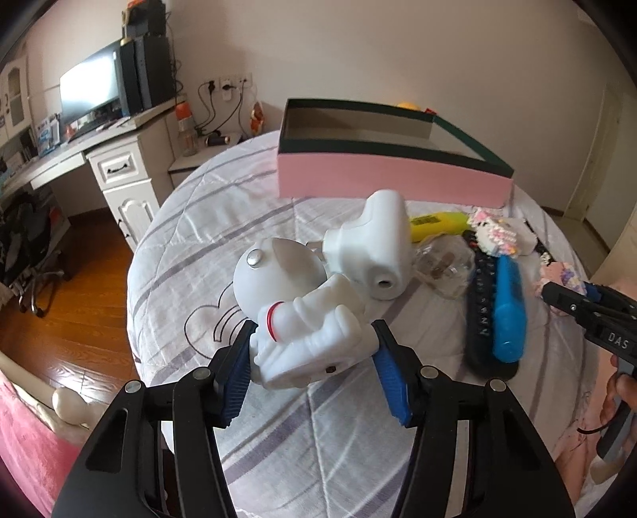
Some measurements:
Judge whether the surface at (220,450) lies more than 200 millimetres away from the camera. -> No.
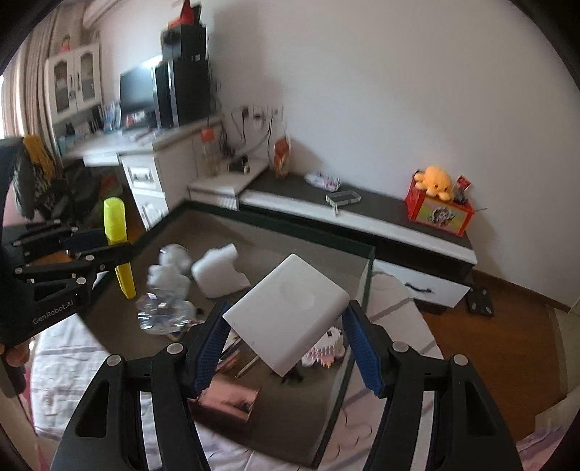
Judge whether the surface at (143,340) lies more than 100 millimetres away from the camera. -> Yes.
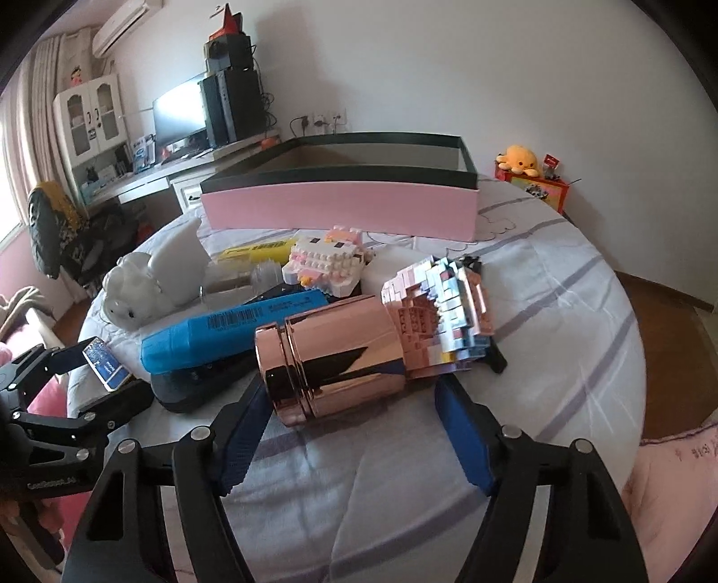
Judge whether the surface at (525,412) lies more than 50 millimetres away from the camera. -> Yes.
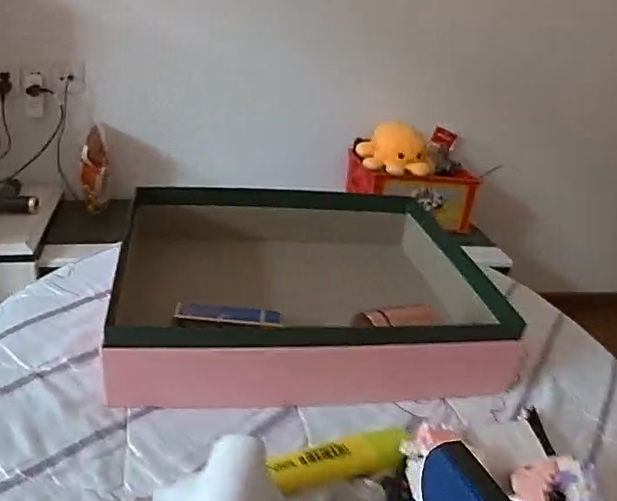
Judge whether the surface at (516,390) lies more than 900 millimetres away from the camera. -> No.
